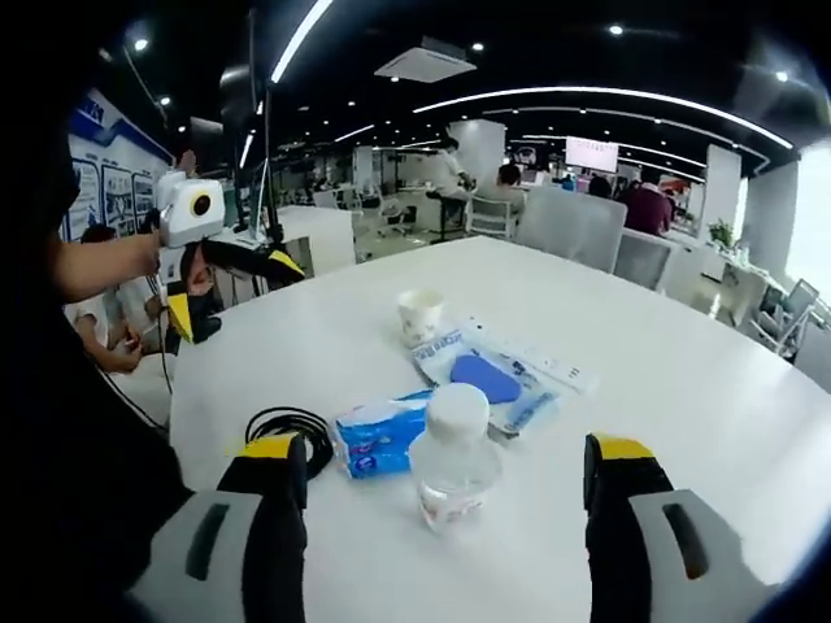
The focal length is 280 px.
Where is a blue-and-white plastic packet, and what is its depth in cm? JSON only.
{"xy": [373, 435], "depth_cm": 27.8}
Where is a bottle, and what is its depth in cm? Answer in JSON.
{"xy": [455, 460], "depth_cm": 14.0}
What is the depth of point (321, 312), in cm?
58.9
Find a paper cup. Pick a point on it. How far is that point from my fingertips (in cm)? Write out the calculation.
Where the fingertips would meet: pixel (460, 430), depth ≈ 12.8 cm
Paper cup: pixel (420, 308), depth ≈ 42.6 cm
Forward = object depth - fingertip depth = 42.6 - 12.8 = 29.8 cm
Right of the fingertips ≈ -3.9 cm
Down from the fingertips ≈ -7.1 cm
Straight-line distance = sqrt(forward^2 + right^2 + down^2) = sqrt(29.8^2 + (-3.9)^2 + (-7.1)^2) = 30.9 cm
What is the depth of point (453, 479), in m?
0.145
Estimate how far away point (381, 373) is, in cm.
41.8
